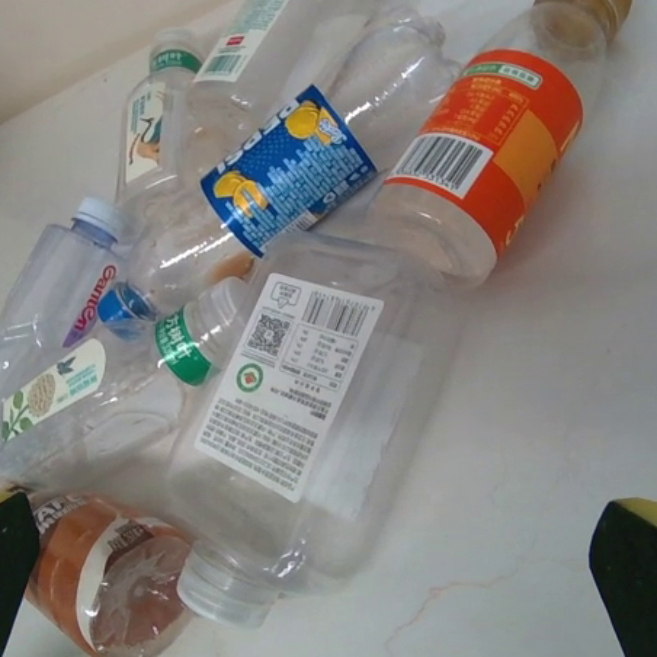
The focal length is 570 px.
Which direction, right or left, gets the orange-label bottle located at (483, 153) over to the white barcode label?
left
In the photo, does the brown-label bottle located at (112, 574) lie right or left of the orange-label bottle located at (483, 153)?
left
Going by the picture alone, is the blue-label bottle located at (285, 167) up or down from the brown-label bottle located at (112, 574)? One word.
up
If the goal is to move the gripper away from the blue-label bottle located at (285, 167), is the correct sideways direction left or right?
right
